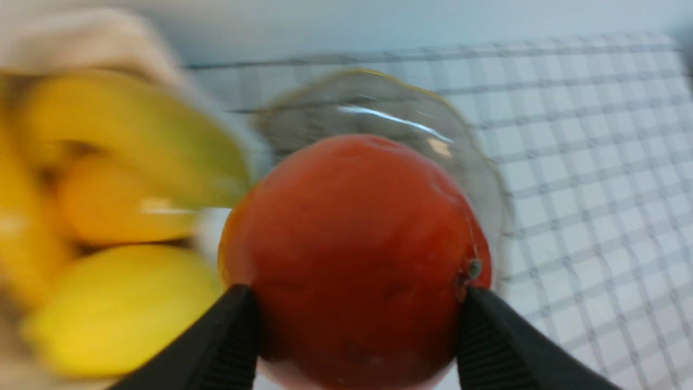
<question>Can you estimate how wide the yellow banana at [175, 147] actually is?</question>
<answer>0.043m.</answer>
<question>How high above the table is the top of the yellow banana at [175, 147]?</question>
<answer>0.117m.</answer>
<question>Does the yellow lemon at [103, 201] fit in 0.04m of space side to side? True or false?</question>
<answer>False.</answer>
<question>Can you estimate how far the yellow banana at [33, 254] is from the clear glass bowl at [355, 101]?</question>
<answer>0.258m.</answer>
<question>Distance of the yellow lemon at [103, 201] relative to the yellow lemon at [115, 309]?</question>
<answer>0.053m.</answer>
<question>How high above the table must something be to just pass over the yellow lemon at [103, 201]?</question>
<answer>0.103m.</answer>
